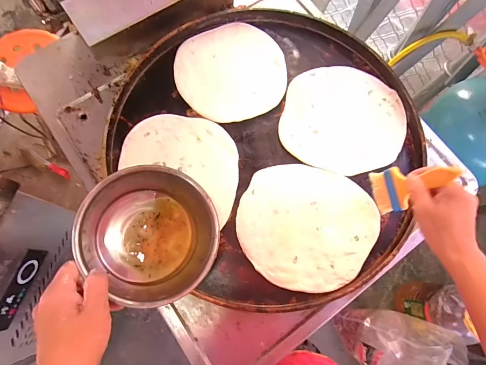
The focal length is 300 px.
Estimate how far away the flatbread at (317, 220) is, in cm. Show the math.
Edges: (235, 228), (380, 228)
Real span: about 25.2 cm
Apparent span = 380 - 235 = 145 px
Distance from the camera = focal length * real span / apparent span = 300 * 25.2 / 145 = 52.1 cm
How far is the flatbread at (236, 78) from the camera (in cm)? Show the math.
Edges: (173, 72), (287, 72)
Real span: about 22.6 cm
Apparent span = 287 - 173 = 114 px
Distance from the camera = focal length * real span / apparent span = 300 * 22.6 / 114 = 59.5 cm
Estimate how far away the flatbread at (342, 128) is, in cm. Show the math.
Edges: (278, 121), (407, 121)
Real span: about 24.8 cm
Apparent span = 407 - 278 = 129 px
Distance from the camera = focal length * real span / apparent span = 300 * 24.8 / 129 = 57.7 cm
